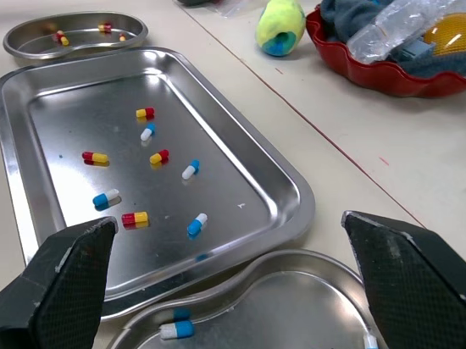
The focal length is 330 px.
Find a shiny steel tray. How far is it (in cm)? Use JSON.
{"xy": [60, 110], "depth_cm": 34.3}
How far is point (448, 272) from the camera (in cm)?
6.4
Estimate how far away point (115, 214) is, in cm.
25.7
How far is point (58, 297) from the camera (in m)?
0.065
